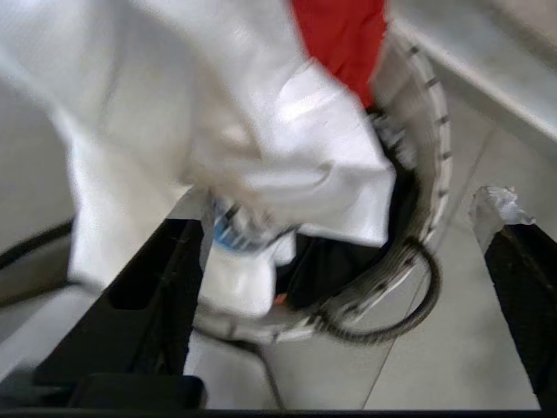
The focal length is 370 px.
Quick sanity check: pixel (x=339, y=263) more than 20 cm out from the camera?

Yes

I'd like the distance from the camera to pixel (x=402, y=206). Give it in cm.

40.1

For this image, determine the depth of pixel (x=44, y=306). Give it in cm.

43.1

